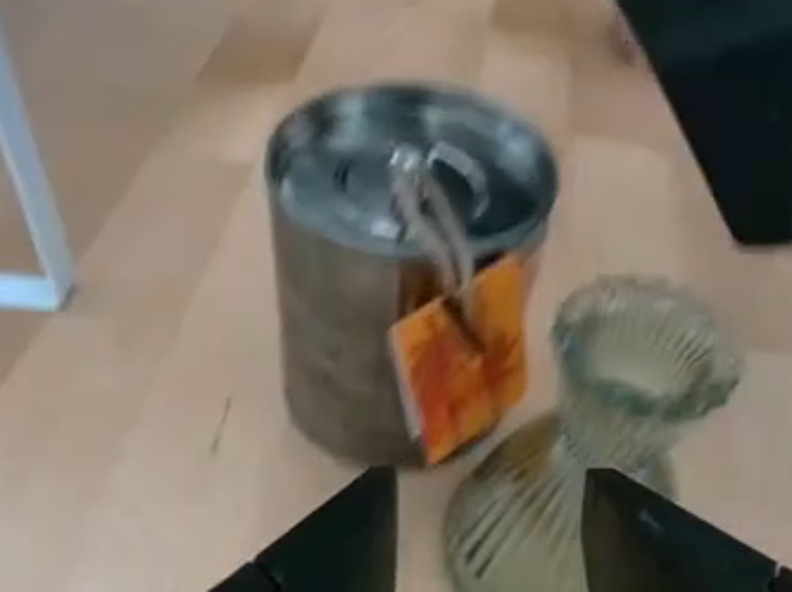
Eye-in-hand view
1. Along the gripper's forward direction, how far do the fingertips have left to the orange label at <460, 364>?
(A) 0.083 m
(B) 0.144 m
A
